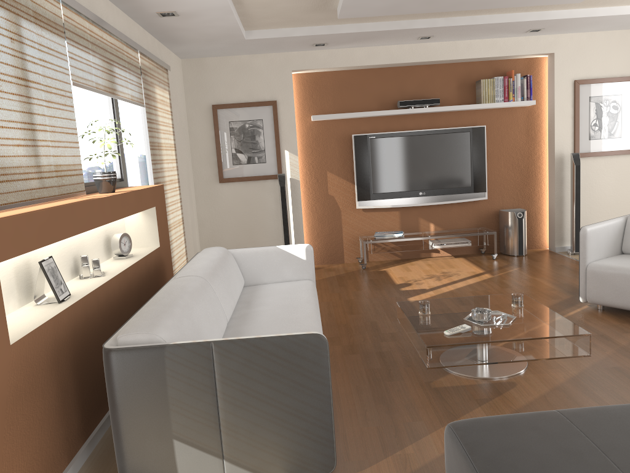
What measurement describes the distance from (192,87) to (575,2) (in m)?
3.92

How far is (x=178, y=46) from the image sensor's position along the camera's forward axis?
544cm

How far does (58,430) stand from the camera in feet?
7.81

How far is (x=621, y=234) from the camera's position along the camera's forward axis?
455 cm

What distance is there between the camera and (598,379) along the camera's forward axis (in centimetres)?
307

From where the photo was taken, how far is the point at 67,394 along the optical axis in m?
2.50

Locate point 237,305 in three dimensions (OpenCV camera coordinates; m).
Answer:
(-0.54, 0.48, 3.78)

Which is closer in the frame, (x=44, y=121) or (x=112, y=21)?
(x=44, y=121)

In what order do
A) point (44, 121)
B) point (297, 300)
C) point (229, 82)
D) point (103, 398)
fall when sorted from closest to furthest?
point (44, 121)
point (103, 398)
point (297, 300)
point (229, 82)

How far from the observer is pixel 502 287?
16.9ft

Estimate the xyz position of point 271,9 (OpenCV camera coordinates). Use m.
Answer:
(-0.37, -1.92, 4.62)

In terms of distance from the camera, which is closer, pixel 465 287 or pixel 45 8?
pixel 45 8

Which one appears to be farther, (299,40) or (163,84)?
(299,40)

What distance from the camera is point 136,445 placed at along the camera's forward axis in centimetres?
221

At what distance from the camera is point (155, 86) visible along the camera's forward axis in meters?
4.81

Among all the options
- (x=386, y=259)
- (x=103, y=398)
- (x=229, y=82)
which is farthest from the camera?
(x=386, y=259)

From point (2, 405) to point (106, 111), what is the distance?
9.43ft

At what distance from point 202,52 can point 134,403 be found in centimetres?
452

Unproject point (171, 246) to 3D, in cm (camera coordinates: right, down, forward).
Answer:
(-131, 9, 497)

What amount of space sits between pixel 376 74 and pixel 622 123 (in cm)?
292

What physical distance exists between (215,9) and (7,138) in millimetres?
2389

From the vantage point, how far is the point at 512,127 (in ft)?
21.6

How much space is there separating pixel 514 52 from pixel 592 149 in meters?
1.46
